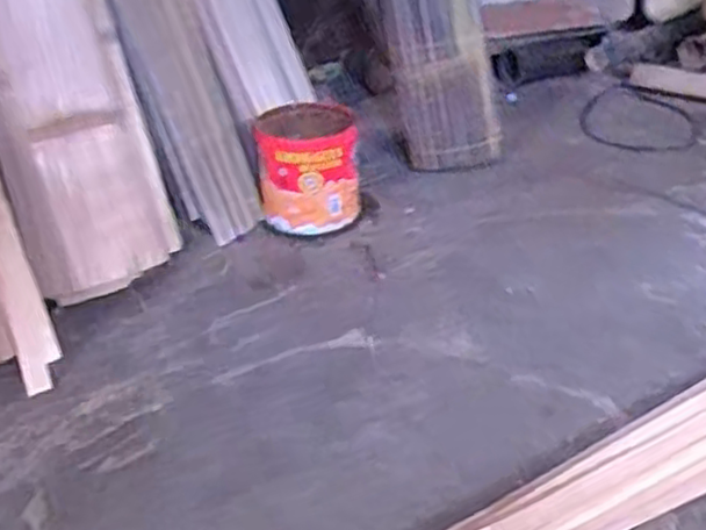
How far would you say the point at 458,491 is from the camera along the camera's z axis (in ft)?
2.715

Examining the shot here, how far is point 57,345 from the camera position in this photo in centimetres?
107.3

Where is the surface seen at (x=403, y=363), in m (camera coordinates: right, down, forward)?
(0.061, 0.119, 1.018)

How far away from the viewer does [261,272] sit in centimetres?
122.3

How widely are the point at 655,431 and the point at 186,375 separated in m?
0.538

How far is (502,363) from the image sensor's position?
3.348ft

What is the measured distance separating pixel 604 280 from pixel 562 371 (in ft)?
0.749

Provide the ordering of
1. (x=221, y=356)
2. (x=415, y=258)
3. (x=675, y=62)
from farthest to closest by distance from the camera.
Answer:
(x=675, y=62) → (x=415, y=258) → (x=221, y=356)

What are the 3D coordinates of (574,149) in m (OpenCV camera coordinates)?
(0.394, -0.206, 1.493)

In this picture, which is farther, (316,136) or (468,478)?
(316,136)

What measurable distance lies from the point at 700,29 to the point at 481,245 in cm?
79.4

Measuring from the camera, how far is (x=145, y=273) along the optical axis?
119.5cm

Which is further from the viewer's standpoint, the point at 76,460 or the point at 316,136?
the point at 316,136

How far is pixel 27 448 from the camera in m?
0.929

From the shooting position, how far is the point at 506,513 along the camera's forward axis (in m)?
0.782

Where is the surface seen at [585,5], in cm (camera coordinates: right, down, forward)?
(47.6, -53.0, 171.1)

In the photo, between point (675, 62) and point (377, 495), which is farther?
point (675, 62)

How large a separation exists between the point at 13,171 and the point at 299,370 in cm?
48.7

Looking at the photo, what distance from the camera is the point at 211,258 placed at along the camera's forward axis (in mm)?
1252

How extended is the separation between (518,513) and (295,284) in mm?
513

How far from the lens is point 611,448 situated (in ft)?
2.755

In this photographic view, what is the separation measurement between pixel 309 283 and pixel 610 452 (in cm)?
50.3

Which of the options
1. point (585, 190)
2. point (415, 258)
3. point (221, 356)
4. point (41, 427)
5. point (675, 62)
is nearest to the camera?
point (41, 427)
